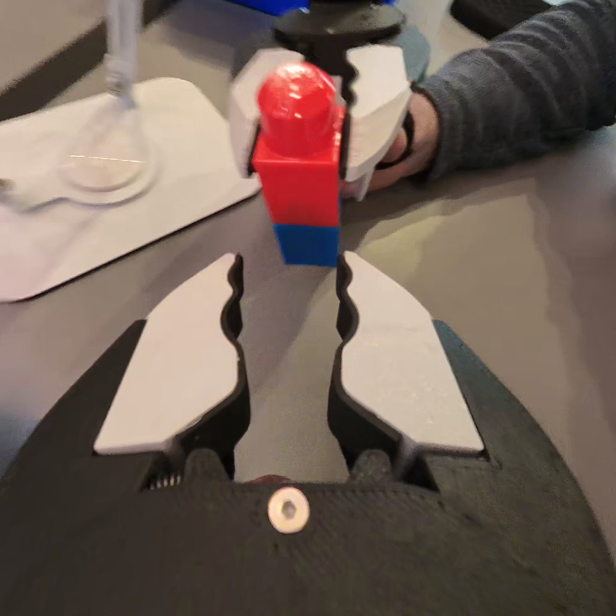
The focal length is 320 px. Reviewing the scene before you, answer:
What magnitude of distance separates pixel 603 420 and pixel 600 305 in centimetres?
9.6

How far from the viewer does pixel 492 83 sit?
0.893ft

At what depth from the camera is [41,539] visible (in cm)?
5.0

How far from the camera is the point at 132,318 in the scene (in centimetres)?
21.7

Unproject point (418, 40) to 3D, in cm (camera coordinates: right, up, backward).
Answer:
(5.5, 13.7, -15.8)

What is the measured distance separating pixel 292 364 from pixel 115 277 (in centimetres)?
14.1

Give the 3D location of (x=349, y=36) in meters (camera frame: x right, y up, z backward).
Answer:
(0.021, 0.143, -0.160)

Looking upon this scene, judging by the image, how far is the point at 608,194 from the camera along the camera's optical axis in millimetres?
338

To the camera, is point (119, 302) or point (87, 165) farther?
point (87, 165)

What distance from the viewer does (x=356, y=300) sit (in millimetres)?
100

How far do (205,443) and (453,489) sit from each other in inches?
1.86

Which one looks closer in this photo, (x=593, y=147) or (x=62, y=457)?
(x=62, y=457)

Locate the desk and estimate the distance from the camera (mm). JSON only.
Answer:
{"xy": [490, 274], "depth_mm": 279}

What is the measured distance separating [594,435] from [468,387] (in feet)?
0.780

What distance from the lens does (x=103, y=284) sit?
0.221 meters

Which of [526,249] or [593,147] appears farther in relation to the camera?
[593,147]

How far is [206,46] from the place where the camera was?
33.0 centimetres

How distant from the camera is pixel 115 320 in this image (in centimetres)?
21.5
